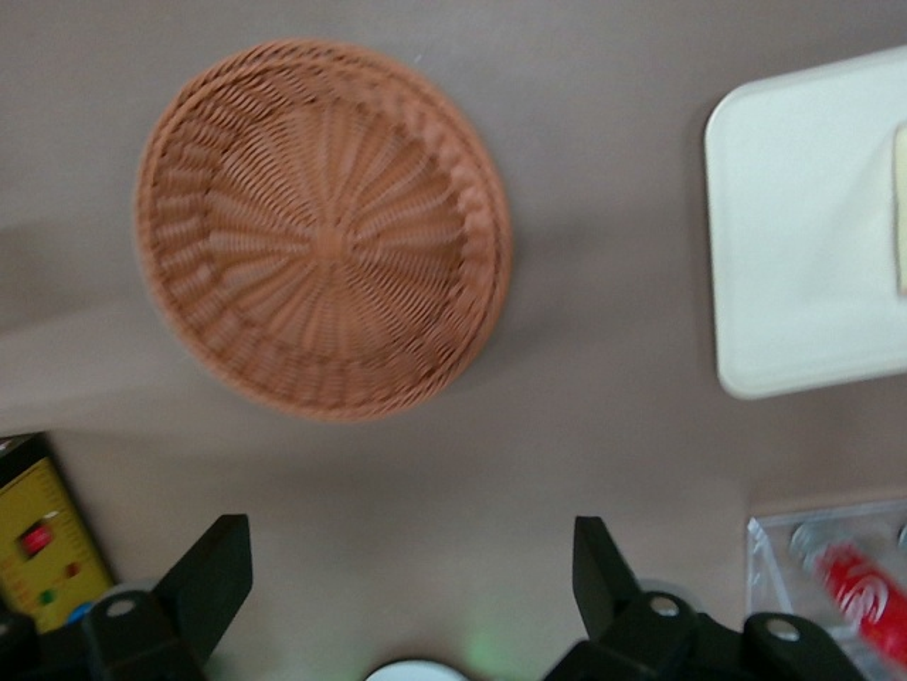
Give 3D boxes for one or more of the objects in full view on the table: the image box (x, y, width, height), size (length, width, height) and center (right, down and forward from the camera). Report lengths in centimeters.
1. brown wicker basket: [136, 40, 376, 380], [28.5, 28.5, 5.7], [-10.2, -7.8, 45.3] cm

